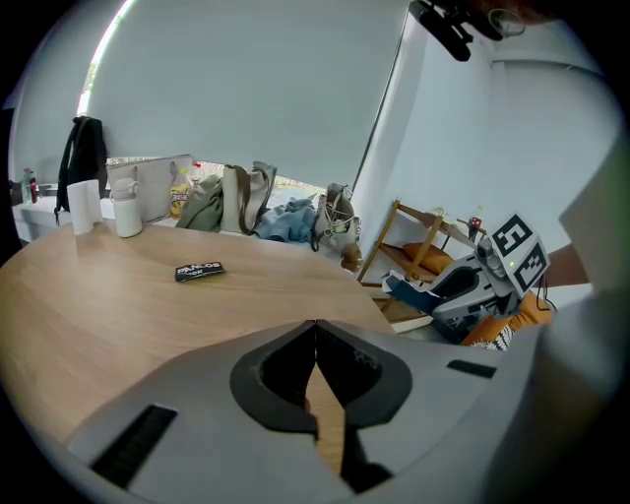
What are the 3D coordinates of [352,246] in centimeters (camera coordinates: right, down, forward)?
(15.7, -1.3, 57.8)

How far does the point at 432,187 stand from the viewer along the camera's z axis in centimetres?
67.1

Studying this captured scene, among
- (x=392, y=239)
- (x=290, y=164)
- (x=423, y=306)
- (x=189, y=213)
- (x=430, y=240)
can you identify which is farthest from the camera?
(x=392, y=239)

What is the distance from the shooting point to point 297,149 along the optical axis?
0.621m

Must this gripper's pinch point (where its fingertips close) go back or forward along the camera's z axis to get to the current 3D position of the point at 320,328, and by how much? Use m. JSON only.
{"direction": "back", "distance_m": 0.020}

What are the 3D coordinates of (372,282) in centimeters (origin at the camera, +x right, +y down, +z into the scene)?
(38.5, 20.9, 92.1)

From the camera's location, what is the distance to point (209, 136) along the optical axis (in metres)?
0.478

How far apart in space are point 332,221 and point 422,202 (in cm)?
57.3

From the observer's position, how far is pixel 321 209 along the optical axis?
603mm

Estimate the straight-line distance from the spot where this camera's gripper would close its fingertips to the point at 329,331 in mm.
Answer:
28

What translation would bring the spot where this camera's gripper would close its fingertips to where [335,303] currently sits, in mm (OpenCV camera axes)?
(34, 49, 162)

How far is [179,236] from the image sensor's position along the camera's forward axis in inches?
11.81

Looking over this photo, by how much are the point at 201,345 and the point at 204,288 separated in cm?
9.9

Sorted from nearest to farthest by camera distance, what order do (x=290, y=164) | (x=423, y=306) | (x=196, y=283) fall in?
1. (x=423, y=306)
2. (x=196, y=283)
3. (x=290, y=164)

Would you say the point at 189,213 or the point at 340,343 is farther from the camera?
the point at 189,213

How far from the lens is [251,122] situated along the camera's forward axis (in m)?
0.505

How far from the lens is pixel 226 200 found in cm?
45.5

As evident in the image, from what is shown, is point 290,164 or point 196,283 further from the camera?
point 290,164

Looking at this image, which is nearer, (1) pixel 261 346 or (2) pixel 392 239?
(1) pixel 261 346

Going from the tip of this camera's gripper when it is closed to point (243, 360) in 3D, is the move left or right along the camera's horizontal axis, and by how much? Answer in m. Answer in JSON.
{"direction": "left", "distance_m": 0.037}

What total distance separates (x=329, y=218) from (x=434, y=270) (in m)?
0.660

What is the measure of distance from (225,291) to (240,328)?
2.87 inches

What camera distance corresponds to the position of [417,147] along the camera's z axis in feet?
1.763

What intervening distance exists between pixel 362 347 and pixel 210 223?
0.562 m

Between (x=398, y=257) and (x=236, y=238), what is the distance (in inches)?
25.71

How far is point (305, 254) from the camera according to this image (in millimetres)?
413

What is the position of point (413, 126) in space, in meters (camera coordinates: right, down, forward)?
(0.456, -0.560, 0.484)
